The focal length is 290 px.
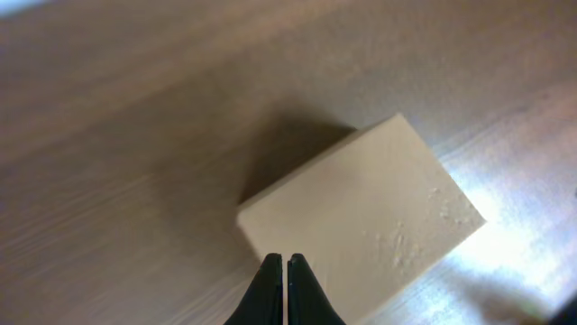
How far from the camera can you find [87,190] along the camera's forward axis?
332 mm

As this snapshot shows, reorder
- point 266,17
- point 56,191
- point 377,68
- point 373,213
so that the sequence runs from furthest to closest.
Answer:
point 377,68, point 266,17, point 56,191, point 373,213

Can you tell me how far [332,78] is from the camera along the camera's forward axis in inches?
15.79

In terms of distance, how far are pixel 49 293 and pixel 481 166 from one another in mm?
593

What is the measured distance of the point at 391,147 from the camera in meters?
0.30

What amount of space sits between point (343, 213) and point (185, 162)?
199 mm

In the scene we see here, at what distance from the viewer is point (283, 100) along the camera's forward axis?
385 mm

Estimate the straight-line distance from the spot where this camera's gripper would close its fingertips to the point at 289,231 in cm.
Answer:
18.3

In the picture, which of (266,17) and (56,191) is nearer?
(56,191)

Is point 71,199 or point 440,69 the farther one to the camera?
point 440,69

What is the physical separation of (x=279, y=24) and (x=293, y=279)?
381mm

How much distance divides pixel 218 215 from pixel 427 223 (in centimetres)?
23.5

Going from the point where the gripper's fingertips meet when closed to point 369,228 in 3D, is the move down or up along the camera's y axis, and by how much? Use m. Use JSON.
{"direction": "down", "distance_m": 0.030}

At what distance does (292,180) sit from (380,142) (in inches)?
3.95

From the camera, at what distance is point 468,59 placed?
450 millimetres

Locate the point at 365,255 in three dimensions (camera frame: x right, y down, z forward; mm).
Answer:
(72, 86, 274)

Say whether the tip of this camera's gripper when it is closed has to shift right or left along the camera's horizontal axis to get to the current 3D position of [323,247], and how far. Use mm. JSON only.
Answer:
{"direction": "right", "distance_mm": 33}

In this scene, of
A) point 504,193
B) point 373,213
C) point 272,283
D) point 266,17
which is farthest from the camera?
point 504,193

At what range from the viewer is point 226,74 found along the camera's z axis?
0.37 metres

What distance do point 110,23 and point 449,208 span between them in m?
0.43

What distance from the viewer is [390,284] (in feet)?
0.85

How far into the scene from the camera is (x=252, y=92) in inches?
14.85

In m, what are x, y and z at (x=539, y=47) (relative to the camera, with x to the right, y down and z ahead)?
(0.416, -0.193, 0.481)

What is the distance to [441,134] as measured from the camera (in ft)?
1.42

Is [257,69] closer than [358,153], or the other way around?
[358,153]

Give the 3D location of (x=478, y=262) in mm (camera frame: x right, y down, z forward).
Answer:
(287, 149, 439)

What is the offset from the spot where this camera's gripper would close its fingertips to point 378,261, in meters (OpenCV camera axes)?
(0.083, 0.056, 0.175)
